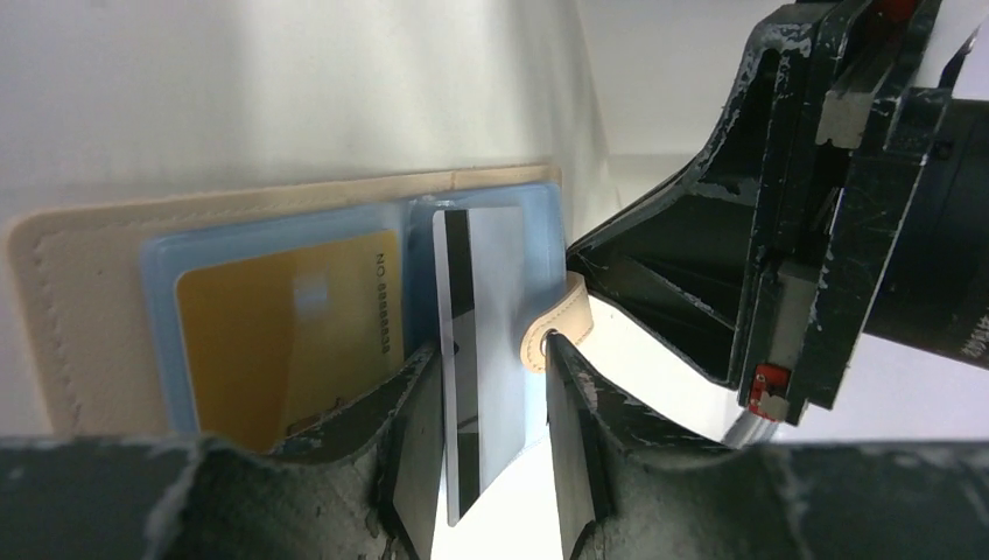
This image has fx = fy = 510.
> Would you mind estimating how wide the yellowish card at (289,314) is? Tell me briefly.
I'd say 5.0 centimeters.
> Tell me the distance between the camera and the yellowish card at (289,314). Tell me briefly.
About 10.9 centimeters from the camera.
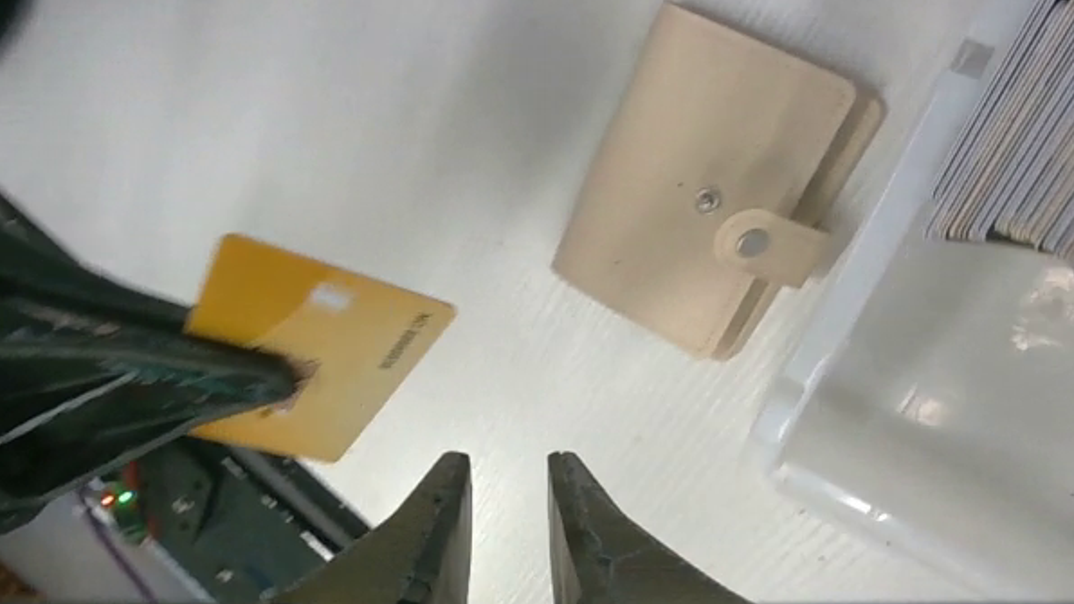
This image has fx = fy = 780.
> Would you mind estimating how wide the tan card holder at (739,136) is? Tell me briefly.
I'd say 8.5 centimeters.
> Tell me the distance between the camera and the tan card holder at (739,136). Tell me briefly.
About 25.5 centimeters from the camera.
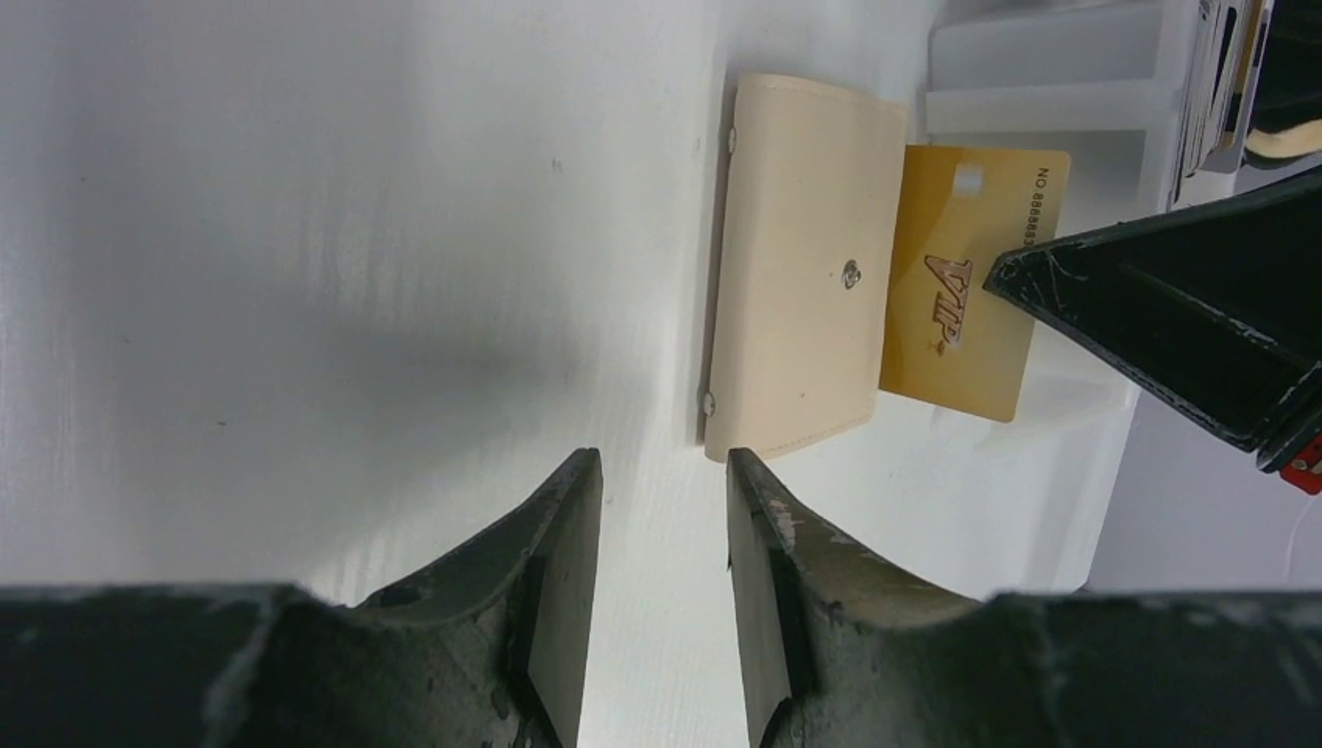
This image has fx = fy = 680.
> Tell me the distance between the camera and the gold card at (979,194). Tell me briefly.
About 20.8 centimeters from the camera.
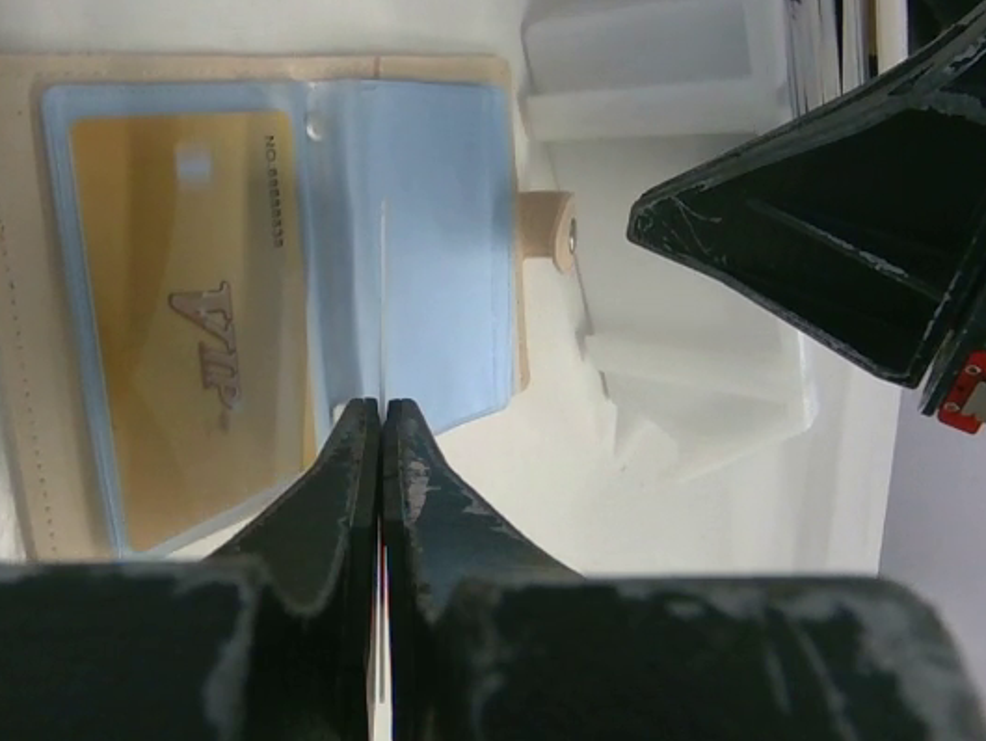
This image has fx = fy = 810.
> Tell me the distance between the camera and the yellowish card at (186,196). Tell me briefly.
About 16.6 centimeters from the camera.
